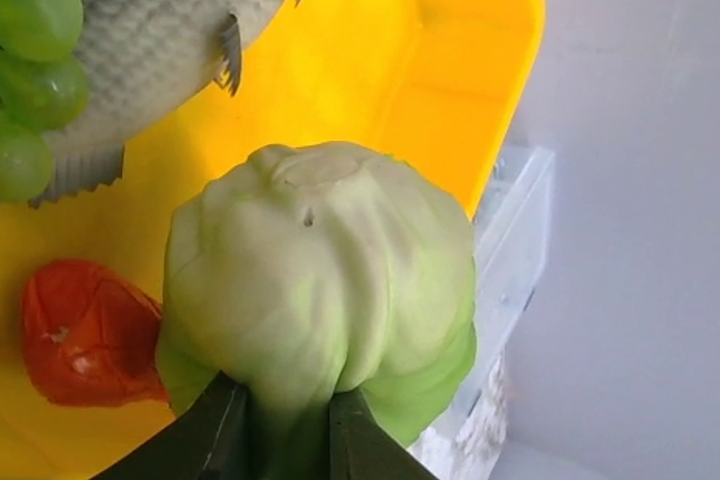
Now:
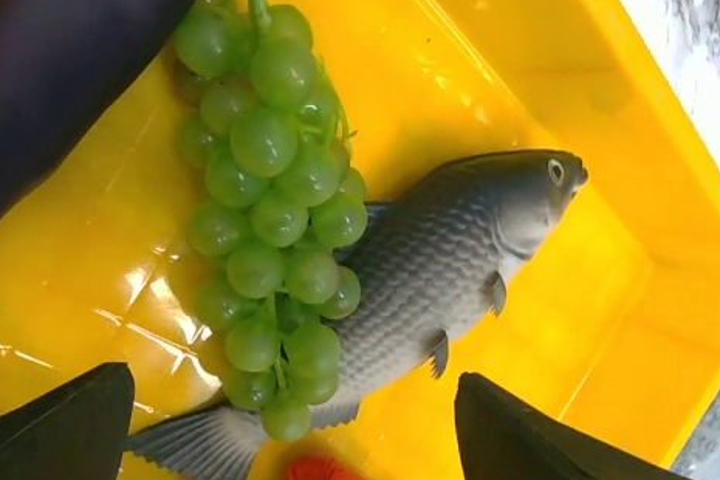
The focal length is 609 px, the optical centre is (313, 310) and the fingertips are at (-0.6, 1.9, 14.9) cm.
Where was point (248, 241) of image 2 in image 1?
out of view
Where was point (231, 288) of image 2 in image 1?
out of view
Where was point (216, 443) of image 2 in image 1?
out of view
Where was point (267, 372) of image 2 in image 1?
out of view
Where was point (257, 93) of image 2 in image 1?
out of view
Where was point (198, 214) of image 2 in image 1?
out of view
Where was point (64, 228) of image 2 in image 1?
out of view
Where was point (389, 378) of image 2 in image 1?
[164, 100]
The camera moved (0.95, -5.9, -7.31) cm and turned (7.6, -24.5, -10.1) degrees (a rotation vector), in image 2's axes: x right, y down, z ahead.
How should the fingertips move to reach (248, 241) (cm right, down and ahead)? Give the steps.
In image 1: out of view, so can't triangulate
Depth by eye ≈ 18.9 cm
Right of the camera = (x - centre x) × depth / focal length = (248 - 313) × 18.9 / 609 = -2.0 cm
Down from the camera = (y - centre y) × depth / focal length = (241 - 310) × 18.9 / 609 = -2.1 cm
From the fingertips = (right, down, depth) - fingertips = (-2.0, -2.1, 18.9) - (-0.6, 1.9, 14.9) = (-1.4, -4.0, 4.0) cm
Is that point where the fingertips would close? no
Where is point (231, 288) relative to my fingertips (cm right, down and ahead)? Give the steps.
In image 1: out of view, so can't triangulate
Depth by eye ≈ 19.8 cm
Right of the camera = (x - centre x) × depth / focal length = (231 - 313) × 19.8 / 609 = -2.7 cm
Down from the camera = (y - centre y) × depth / focal length = (288 - 310) × 19.8 / 609 = -0.7 cm
From the fingertips = (right, down, depth) - fingertips = (-2.7, -0.7, 19.8) - (-0.6, 1.9, 14.9) = (-2.1, -2.6, 4.9) cm
Is that point where the fingertips would close? no
